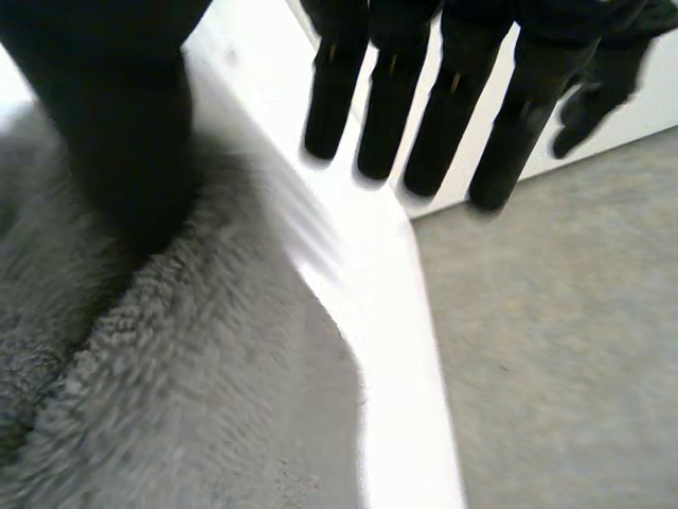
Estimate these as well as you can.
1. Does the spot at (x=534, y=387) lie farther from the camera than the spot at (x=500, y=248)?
no
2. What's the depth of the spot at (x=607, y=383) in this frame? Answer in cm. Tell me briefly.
Roughly 58.8 centimetres.
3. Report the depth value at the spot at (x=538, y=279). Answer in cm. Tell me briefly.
Roughly 71.9 centimetres from the viewpoint.
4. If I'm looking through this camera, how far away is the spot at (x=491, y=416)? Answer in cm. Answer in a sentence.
It's 63.8 centimetres away.
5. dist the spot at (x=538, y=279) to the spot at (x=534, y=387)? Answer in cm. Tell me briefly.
Close to 18.8 centimetres.
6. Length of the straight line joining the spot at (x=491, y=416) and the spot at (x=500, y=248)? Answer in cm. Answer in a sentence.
It's about 30.7 centimetres.
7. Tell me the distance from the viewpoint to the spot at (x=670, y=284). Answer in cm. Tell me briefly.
Maybe 61.7 centimetres.
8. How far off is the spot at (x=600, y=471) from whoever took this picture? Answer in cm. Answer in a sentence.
I'd estimate 54.0 centimetres.
